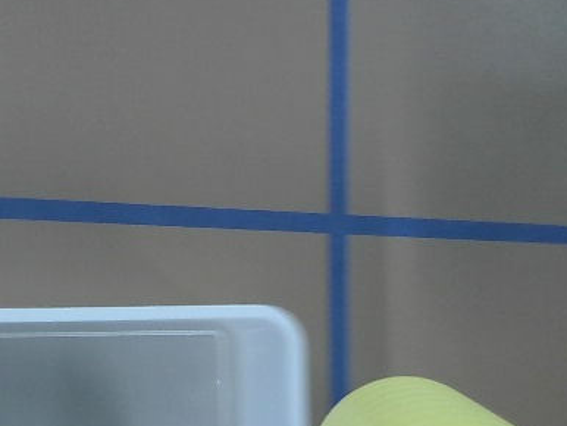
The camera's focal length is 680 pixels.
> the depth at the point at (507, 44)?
I'd estimate 38.2 cm.
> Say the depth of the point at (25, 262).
That's 32.8 cm.
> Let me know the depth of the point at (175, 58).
Approximately 35.1 cm.
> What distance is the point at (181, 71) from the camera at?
Somewhere near 35.0 cm.
